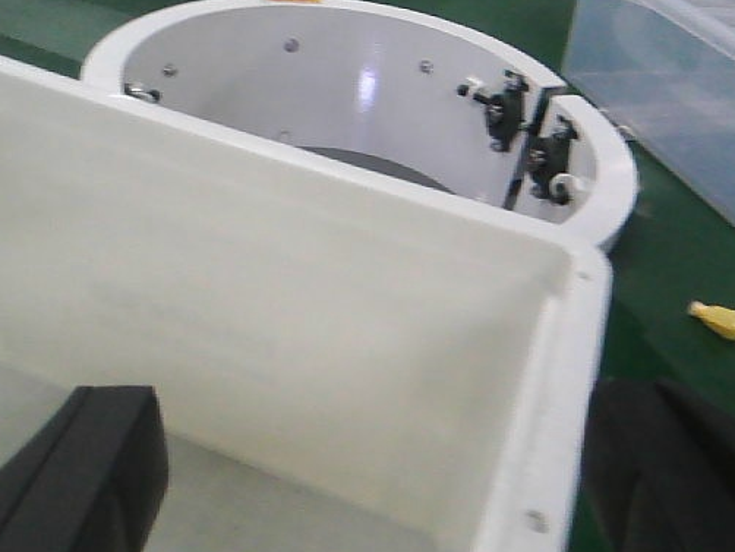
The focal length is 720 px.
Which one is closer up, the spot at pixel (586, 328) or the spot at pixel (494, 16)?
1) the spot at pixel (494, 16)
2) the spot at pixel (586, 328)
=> 2) the spot at pixel (586, 328)
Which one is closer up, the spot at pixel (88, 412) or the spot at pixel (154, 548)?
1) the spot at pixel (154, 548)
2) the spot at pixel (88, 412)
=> 2) the spot at pixel (88, 412)
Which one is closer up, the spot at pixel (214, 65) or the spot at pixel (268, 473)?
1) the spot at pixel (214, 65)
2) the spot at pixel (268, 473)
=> 2) the spot at pixel (268, 473)
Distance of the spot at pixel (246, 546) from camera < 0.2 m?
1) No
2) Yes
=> 1) No
